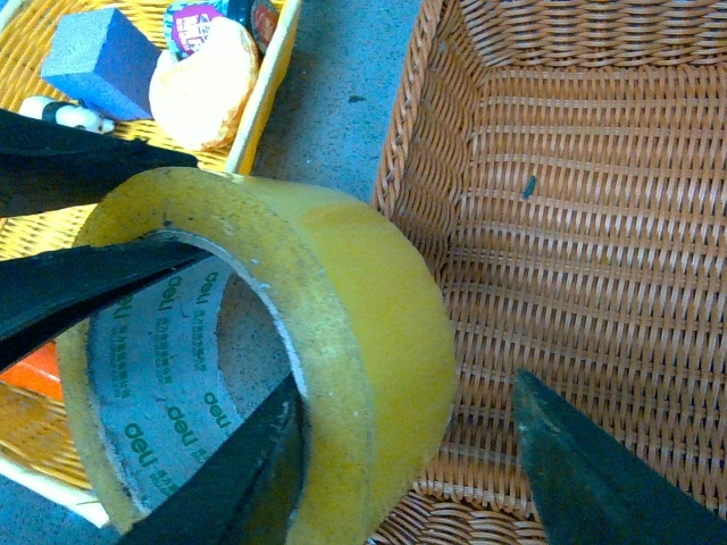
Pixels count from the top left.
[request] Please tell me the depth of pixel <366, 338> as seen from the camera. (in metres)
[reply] 0.090 m
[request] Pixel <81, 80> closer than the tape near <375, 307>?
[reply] nope
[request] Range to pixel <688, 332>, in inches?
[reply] 8.9 in
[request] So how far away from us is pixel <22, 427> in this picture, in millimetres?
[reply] 300 mm
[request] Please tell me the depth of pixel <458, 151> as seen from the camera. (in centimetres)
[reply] 28.1 cm
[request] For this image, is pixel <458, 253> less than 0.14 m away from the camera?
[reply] nope
